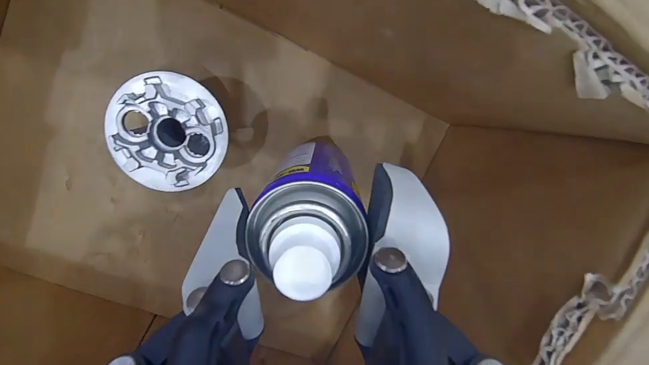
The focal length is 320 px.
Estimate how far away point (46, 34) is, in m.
0.188
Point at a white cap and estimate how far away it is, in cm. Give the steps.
Location: (306, 246)
Edges: (304, 216), (304, 300)
Size in pixels = 300 - 216 = 84 px
Physical size ≈ 2.3 cm
Depth = focal length × physical size / size in pixels = 320 × 2.3 / 84 = 8.8 cm
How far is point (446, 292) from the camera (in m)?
0.173
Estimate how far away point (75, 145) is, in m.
0.209
